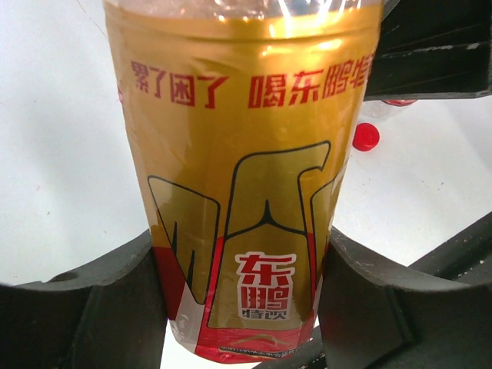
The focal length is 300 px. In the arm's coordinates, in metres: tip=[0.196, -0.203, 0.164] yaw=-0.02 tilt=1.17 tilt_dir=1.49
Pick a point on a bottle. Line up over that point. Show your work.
Bottle: at (241, 91)
Going straight down, the gripper lands at: (244, 222)
Gap right in the image ≈ -0.012 m
Gap up in the image ≈ 0.010 m
Image right, in the arm's axes = (cos(yaw), sin(yaw)) = (cos(-0.02), sin(-0.02)) = (1.000, -0.020)
Image up, in the arm's axes = (-sin(yaw), cos(yaw)) = (0.020, 1.000)
Move = gap right × image right + gap up × image up = -0.012 × (1.000, -0.020) + 0.010 × (0.020, 1.000) = (-0.012, 0.010) m
New position = tip + move = (0.196, -0.203) + (-0.012, 0.010) = (0.184, -0.193) m
Distance to move = √((-0.012)² + 0.010²) = 0.016 m
Lined up before the move (within 0.02 m)? 0.016 < 0.02, so yes
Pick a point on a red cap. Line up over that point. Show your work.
Red cap: at (366, 138)
Going straight down, the gripper lands at: (244, 222)
Gap right in the image ≈ 0.157 m
Gap up in the image ≈ 0.122 m
Image right, in the arm's axes = (cos(yaw), sin(yaw)) = (cos(-0.02), sin(-0.02)) = (1.000, -0.020)
Image up, in the arm's axes = (-sin(yaw), cos(yaw)) = (0.020, 1.000)
Move = gap right × image right + gap up × image up = 0.157 × (1.000, -0.020) + 0.122 × (0.020, 1.000) = (0.159, 0.119) m
New position = tip + move = (0.196, -0.203) + (0.159, 0.119) = (0.355, -0.084) m
Distance to move = √(0.159² + 0.119²) = 0.199 m
Lined up before the move (within 0.02 m)? 0.199 ≥ 0.02, so no
